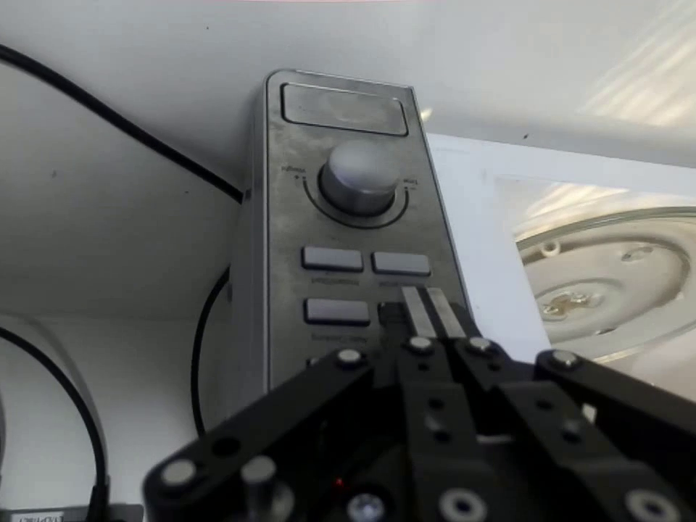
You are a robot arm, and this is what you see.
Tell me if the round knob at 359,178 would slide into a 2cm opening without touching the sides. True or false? False
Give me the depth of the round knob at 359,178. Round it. Estimated at 8in.
